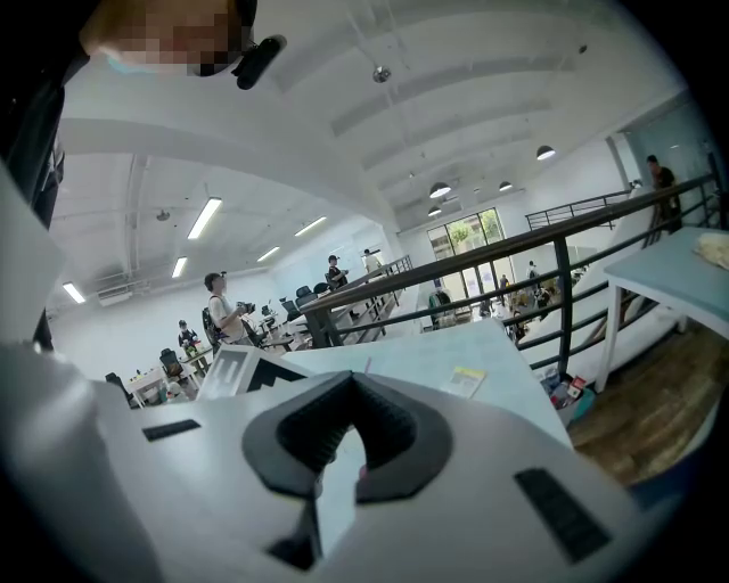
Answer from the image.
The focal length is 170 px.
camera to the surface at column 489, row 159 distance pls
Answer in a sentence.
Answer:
Seen from the camera, the surface at column 489, row 159 lies at a depth of 4.07 m.
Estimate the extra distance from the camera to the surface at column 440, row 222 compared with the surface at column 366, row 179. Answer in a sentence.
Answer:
Along the optical axis, the surface at column 440, row 222 lies beyond the surface at column 366, row 179 by 1.88 m.
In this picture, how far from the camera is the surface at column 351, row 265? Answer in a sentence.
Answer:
The surface at column 351, row 265 is at a depth of 5.53 m.
